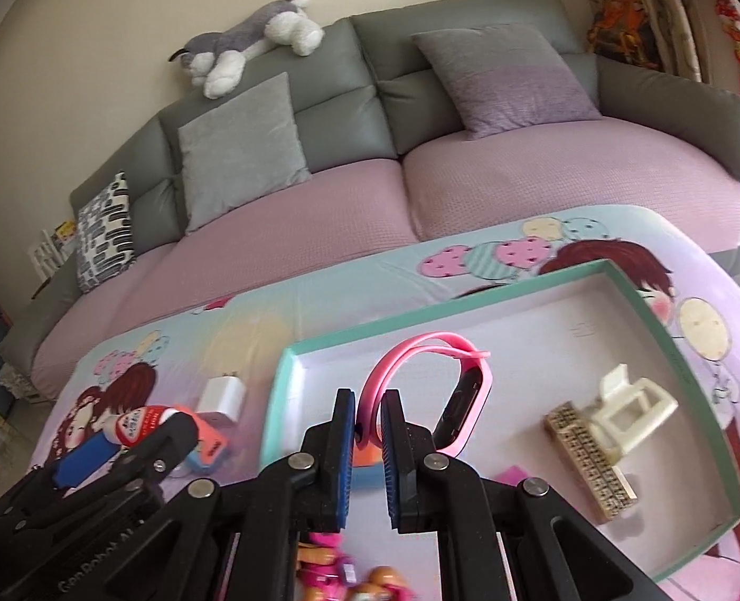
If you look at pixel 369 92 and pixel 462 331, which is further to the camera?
pixel 369 92

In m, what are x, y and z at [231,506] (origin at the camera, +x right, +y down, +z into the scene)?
(-0.033, 0.049, 0.061)

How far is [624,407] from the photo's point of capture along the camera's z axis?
14.2cm

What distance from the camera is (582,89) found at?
1.984 ft

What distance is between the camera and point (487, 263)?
320 mm

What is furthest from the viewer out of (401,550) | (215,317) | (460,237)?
(215,317)

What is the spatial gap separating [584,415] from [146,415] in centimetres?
24.4

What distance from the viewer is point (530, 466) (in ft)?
0.53

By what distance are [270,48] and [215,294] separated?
0.92 meters

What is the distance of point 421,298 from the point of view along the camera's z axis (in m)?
0.31

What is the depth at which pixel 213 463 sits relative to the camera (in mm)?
239

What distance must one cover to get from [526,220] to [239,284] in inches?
17.00

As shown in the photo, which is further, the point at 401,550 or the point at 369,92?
the point at 369,92

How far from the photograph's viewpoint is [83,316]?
0.79 metres

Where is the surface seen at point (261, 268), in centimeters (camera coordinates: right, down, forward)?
(-17.6, -5.3, 50.7)

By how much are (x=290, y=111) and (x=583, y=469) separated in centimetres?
99.8

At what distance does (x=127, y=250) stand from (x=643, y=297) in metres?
1.35

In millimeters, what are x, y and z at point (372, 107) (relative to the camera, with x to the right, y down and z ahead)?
(9, -580, 851)

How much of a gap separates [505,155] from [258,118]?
66.4 centimetres

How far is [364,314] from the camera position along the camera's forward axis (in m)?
0.32

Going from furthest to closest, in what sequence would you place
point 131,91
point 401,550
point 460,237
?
point 131,91 → point 460,237 → point 401,550

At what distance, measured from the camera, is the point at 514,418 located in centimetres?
19.0
